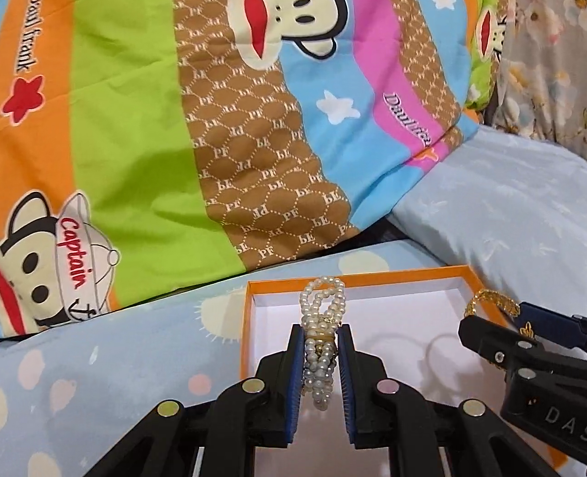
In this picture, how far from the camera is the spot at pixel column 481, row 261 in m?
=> That's 0.233 m.
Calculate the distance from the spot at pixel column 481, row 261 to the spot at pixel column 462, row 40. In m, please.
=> Around 0.578 m.
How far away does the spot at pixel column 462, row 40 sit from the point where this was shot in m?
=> Close to 0.451 m.
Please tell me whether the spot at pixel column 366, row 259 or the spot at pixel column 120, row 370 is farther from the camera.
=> Looks like the spot at pixel column 366, row 259.
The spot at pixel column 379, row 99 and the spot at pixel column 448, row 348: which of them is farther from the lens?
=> The spot at pixel column 379, row 99, it's more distant.
